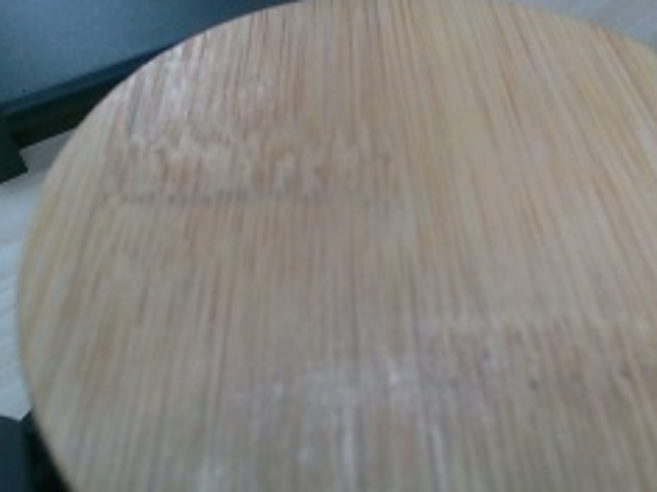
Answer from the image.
Tell me how far into the scene the surface at [20, 9] sits, measured from the camera. 202 millimetres.
Tell me how far into the scene the surface at [141, 23] sits, measured from the camera. 202 millimetres.
Tell me how far into the scene the surface at [118, 15] sits, measured from the camera. 204 millimetres.
Tell me how far into the scene the surface at [9, 241] sits, measured from the camera. 156 millimetres.
Tell me how far into the scene the surface at [1, 121] sits, measured from the camera. 155 millimetres.
